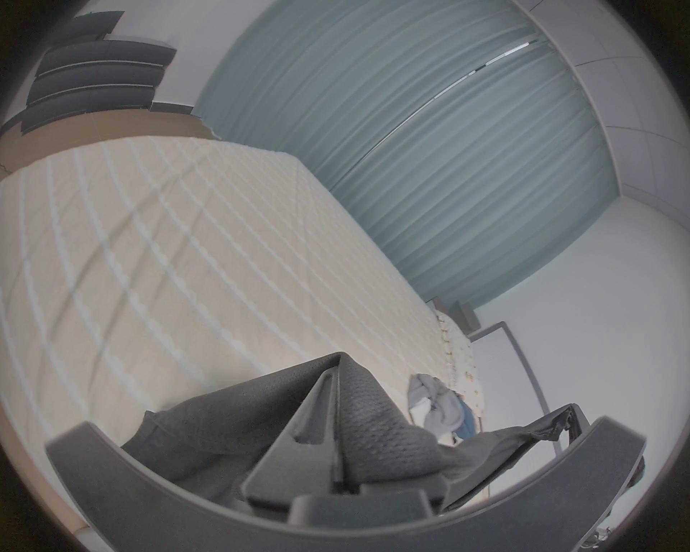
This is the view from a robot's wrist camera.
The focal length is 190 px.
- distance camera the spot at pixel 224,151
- 51.6 centimeters
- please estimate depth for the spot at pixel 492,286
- 145.7 centimeters
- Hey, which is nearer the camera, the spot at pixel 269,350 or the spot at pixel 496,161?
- the spot at pixel 269,350
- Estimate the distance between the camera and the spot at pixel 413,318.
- 93.9 centimeters
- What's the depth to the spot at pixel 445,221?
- 127.7 centimeters
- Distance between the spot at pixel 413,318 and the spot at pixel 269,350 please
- 81.5 centimeters
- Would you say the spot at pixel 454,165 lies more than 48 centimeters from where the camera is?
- yep
